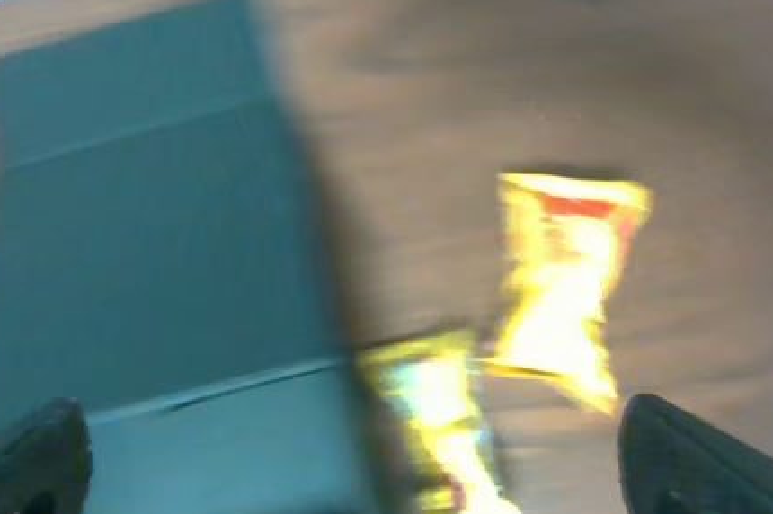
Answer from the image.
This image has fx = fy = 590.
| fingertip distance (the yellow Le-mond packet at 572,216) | 27.7 cm. |
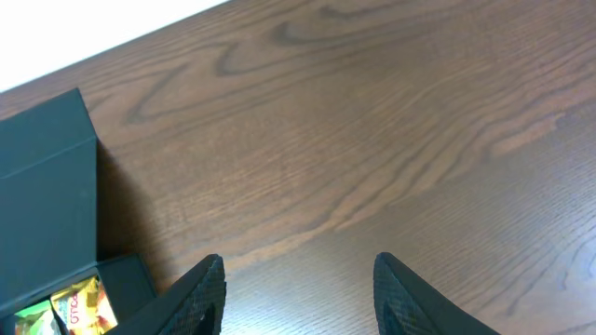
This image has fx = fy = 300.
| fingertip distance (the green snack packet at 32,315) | 40.9 cm. |
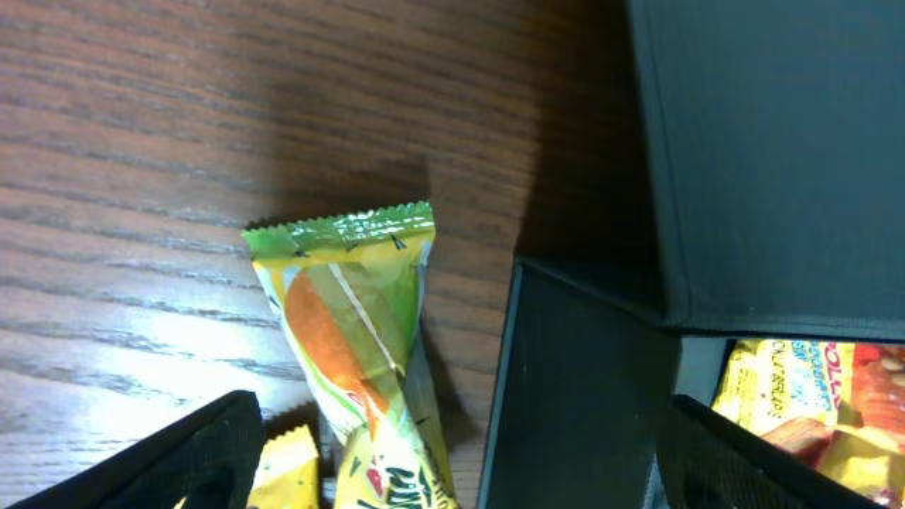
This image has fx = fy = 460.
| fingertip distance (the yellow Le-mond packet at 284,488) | 8.4 cm. |
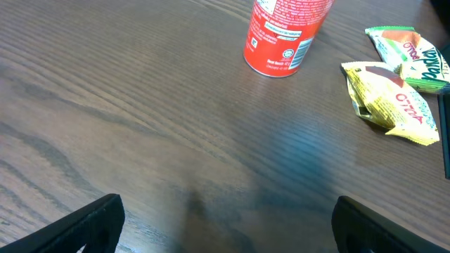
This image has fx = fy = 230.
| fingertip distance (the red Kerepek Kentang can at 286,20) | 16.1 cm. |
